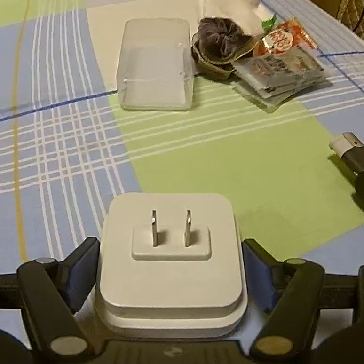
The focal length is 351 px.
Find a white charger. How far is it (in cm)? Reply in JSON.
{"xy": [171, 261], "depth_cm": 12.9}
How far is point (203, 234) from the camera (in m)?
0.135
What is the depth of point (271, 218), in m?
0.196
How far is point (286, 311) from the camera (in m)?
0.072
